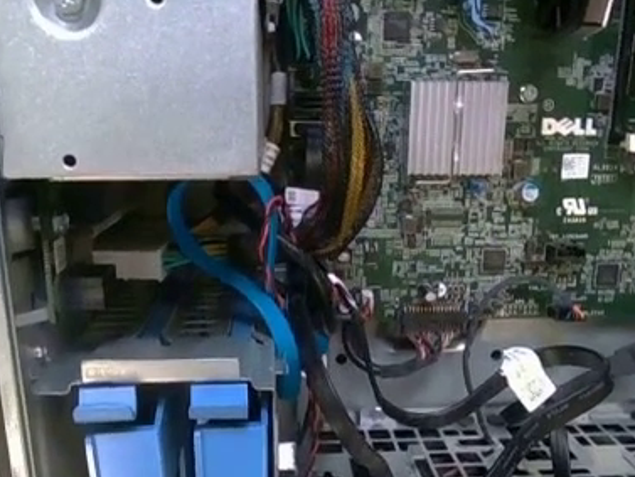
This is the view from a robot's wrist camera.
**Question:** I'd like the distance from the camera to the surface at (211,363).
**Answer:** The surface at (211,363) lies at roughly 18.3 centimeters from the camera.

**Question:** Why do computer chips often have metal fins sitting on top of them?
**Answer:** The fins form a heatsink, which spreads heat into the air so the chip stays cool.

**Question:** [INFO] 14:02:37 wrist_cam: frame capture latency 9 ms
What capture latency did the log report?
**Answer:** The log reported a frame capture latency of 9 ms.

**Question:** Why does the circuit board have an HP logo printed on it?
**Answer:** The logo actually says DELL.

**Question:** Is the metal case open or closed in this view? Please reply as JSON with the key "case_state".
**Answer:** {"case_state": "open"}

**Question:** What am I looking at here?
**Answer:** The inside of a computer, with a green circuit board, a grey metal box, bundles of cables and two blue plastic parts at the lower left.

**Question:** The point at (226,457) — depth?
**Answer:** Along the camera's viewing axis, the point at (226,457) is 18.7 centimeters out.

